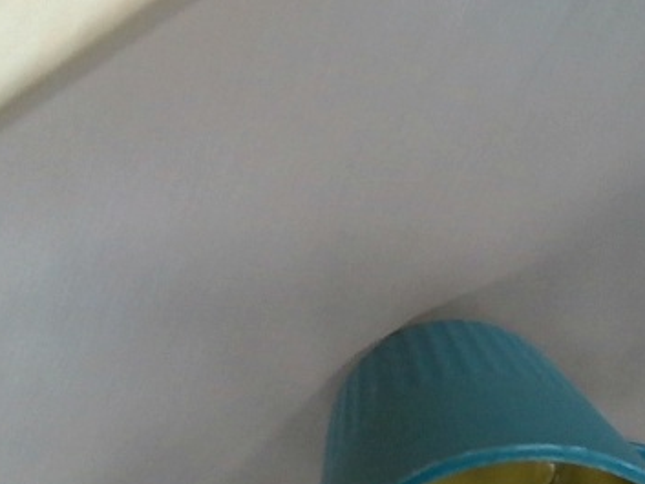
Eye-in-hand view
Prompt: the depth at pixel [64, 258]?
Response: 21.5 cm

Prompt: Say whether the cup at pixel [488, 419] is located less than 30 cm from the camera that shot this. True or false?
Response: true

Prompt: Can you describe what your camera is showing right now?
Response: I see a mostly bare, smooth grey surface with soft shadows across it. At the bottom right is part of a teal, ribbed, cup-like object with a yellowish inside, cut off by the edge of the view. A pale cream strip crosses the top left corner.

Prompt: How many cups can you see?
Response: One

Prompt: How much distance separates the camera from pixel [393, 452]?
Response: 13.0 cm

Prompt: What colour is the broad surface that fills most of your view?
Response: Grey

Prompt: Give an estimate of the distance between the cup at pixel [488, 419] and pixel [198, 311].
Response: 11.2 cm

